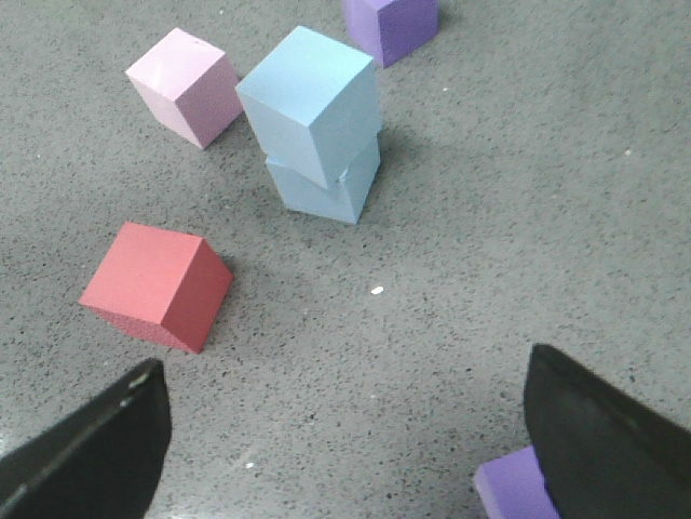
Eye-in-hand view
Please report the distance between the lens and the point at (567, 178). 0.395 m
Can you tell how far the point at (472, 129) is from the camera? 0.431 m
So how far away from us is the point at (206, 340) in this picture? 0.377 m
